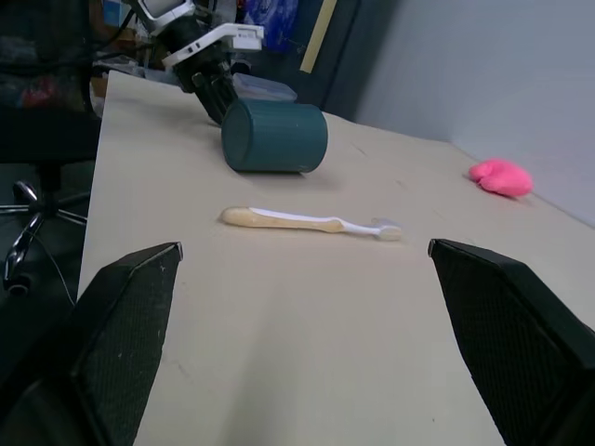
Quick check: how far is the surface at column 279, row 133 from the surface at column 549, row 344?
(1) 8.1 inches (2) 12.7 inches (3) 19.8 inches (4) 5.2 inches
2
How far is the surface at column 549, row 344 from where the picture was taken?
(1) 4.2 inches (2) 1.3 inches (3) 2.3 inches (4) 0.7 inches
3
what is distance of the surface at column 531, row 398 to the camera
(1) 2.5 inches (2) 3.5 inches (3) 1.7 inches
1
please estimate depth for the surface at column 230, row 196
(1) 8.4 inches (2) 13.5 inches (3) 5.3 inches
2
